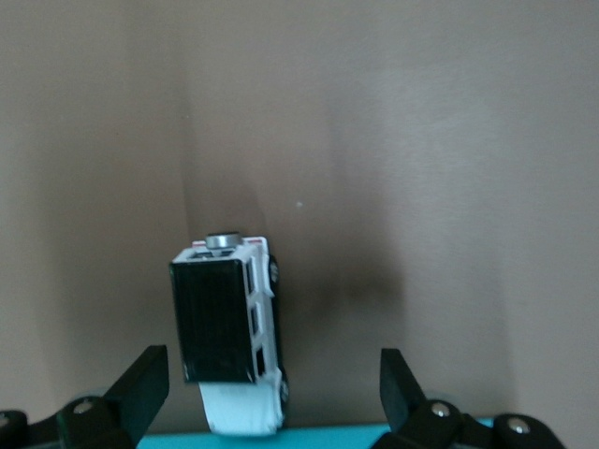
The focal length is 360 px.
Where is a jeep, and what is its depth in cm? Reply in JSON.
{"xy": [232, 333], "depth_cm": 18.9}
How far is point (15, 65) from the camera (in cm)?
25.6
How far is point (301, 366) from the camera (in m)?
0.24
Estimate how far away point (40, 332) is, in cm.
27.4
